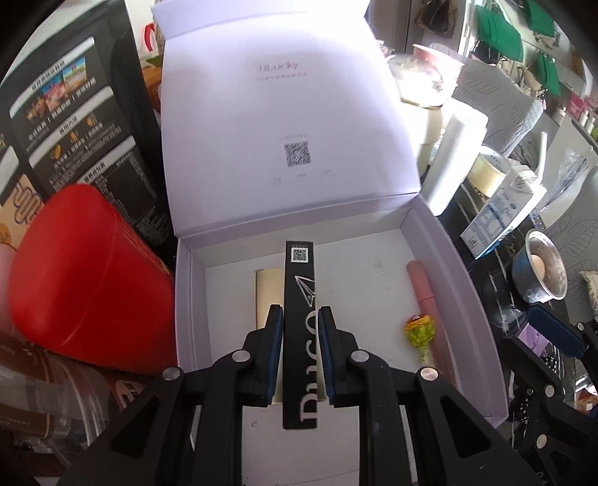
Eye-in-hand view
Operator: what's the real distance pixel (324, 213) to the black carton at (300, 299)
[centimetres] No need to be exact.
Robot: 9
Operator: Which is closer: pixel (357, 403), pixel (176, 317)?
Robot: pixel (357, 403)
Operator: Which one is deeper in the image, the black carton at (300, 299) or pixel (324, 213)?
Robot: pixel (324, 213)
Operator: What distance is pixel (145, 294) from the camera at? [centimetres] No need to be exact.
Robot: 12
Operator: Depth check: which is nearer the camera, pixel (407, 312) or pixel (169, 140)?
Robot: pixel (169, 140)
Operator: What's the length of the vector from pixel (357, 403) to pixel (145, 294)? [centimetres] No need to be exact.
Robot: 13
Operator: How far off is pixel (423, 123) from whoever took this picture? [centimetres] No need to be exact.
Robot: 19
